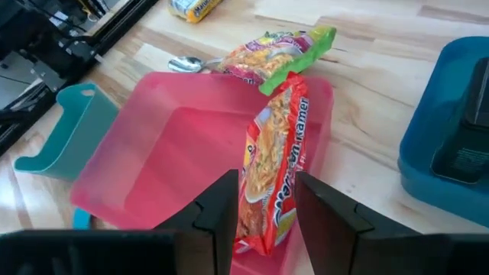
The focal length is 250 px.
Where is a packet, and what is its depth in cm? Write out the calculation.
Location: (276, 133)
Opposite edges: (261, 253), (284, 81)
Span in pixels = sqrt((284 - 261)**2 + (253 - 81)**2) = 174 px
Physical span ~ 13.3 cm
Depth = focal length * physical span / span in pixels = 250 * 13.3 / 174 = 19.1 cm
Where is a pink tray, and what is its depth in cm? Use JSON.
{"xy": [172, 145], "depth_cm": 35.0}
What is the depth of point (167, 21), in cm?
53.5
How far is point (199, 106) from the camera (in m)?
0.364
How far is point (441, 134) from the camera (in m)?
0.226
